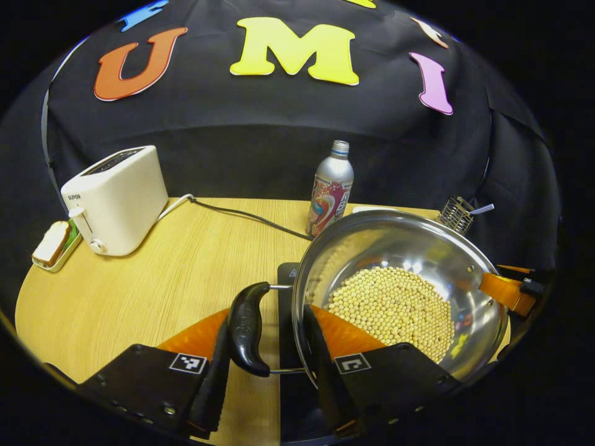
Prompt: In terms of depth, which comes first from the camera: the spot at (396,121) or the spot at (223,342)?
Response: The spot at (223,342)

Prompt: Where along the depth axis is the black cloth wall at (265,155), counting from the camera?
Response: 511 mm

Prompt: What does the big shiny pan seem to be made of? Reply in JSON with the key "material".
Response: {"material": "metal, probably stainless steel"}

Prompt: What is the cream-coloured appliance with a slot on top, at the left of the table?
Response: A toaster

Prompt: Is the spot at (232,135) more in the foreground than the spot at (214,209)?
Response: No

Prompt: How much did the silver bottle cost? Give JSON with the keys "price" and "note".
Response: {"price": null, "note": "The photo doesn't show what the bottle cost."}

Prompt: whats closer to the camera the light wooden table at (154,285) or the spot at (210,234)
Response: The light wooden table at (154,285)

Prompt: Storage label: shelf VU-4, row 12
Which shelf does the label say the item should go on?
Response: The label says it should go on shelf VU-4.

